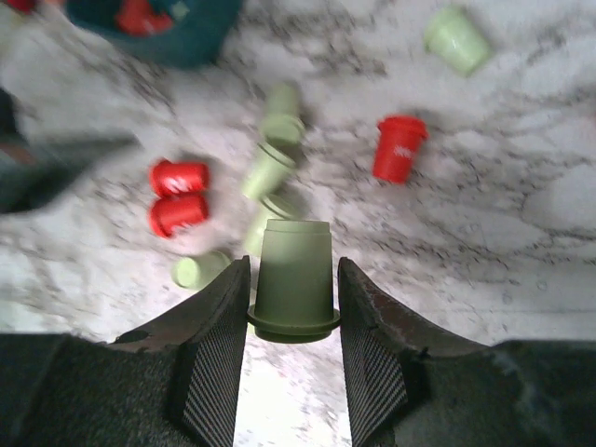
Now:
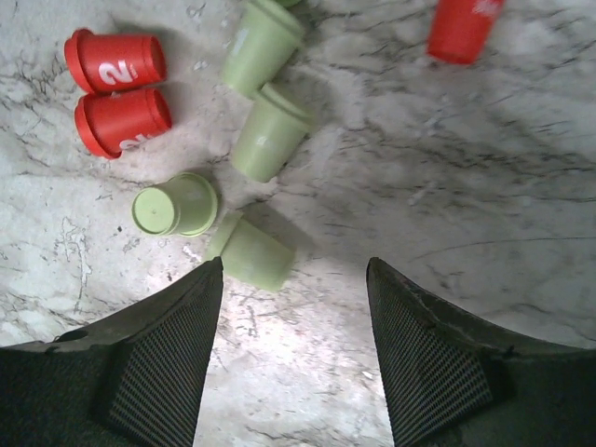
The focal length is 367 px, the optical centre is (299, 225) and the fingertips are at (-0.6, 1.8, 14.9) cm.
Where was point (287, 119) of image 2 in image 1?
[276, 218]
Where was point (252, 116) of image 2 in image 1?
[258, 215]
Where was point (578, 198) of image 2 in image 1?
[487, 280]
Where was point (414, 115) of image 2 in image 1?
[368, 217]
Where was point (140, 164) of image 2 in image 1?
[185, 243]
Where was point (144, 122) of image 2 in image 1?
[191, 215]
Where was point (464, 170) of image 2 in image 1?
[403, 256]
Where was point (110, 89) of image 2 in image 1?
[173, 195]
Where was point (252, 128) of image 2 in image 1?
[255, 223]
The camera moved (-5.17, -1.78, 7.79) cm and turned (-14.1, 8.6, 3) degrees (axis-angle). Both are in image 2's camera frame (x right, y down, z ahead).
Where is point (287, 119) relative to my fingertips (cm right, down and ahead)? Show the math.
Same point in image 1: (276, 218)
Lens distortion: small
Without the rotation = (276, 218) rotated by (14.1, -8.6, -3) degrees = (215, 127)
Disparity in x = 215 - 287 = -72 px
Pixels from centre = 215 - 299 = -84 px
Depth = (focal length · move right - pixels from centre · move ahead) / disparity = (367 · (-5.17) - (-84) · 7.79) / (-72) = (-1897.39 - (-654.36)) / (-72) = -1243.03 / (-72) = 17.3 cm
Right of the camera = (x - centre x) · depth / focal length = (287 - 299) · 17.3 / 367 = -0.6 cm
Down from the camera = (y - centre y) · depth / focal length = (119 - 225) · 17.3 / 367 = -5.0 cm
From the fingertips = (right, down, depth) - fingertips = (-0.6, -5.0, 17.3) - (-0.6, 1.8, 14.9) = (0.0, -6.8, 2.4) cm
If I closed now, would that point be between the fingertips? no
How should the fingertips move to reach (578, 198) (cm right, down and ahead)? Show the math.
Same point in image 1: (487, 280)
Lens distortion: small
Without the rotation = (487, 280) rotated by (14.1, -8.6, -3) degrees = (421, 181)
Disparity in x = 421 - 578 = -157 px
Pixels from centre = 421 - 299 = 122 px
Depth = (focal length · move right - pixels from centre · move ahead) / disparity = (367 · (-5.17) - 122 · 7.79) / (-157) = (-1897.39 - 950.38) / (-157) = -2847.77 / (-157) = 18.1 cm
Right of the camera ≈ 13.9 cm
Down from the camera ≈ -1.4 cm
From the fingertips = (right, down, depth) - fingertips = (13.9, -1.4, 18.1) - (-0.6, 1.8, 14.9) = (14.5, -3.2, 3.2) cm
If I closed now, would that point be between the fingertips? no
